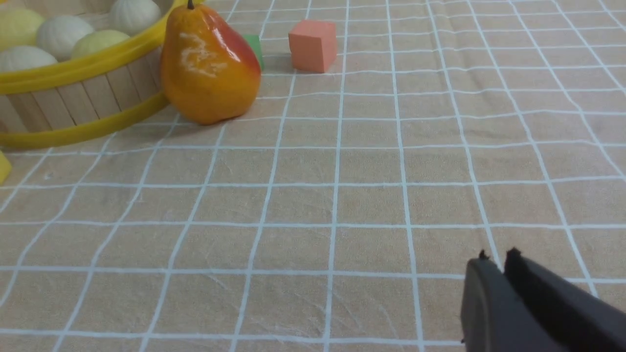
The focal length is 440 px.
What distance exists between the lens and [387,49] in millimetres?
459

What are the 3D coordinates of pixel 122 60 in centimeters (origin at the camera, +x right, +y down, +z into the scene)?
(-16.0, -9.8, 35.5)

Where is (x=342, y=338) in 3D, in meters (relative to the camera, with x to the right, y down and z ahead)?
(0.010, 0.080, 0.231)

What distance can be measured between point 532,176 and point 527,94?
0.107m

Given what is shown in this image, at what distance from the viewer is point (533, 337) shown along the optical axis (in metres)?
0.082

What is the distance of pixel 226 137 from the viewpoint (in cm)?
36.5

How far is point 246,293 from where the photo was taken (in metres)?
0.254

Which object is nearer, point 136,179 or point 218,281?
point 218,281

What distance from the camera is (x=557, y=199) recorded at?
0.289 m

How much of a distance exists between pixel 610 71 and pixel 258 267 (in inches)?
13.98

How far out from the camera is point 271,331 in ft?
0.776

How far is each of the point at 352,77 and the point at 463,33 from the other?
0.141 metres

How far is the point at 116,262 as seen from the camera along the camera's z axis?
0.278 meters

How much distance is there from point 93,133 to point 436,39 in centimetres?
34.2

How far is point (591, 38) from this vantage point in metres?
0.442

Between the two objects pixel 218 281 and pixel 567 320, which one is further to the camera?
pixel 218 281

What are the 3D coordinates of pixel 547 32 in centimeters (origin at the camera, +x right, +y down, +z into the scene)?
(23.1, -15.6, 45.7)

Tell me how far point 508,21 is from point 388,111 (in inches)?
8.40

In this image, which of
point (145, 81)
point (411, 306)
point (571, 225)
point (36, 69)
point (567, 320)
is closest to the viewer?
point (567, 320)

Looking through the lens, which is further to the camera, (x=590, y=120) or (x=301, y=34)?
(x=301, y=34)

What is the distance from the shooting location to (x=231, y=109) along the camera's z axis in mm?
367

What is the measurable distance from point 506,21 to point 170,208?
399 mm

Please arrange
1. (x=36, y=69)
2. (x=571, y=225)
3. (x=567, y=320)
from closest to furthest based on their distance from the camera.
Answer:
(x=567, y=320)
(x=571, y=225)
(x=36, y=69)
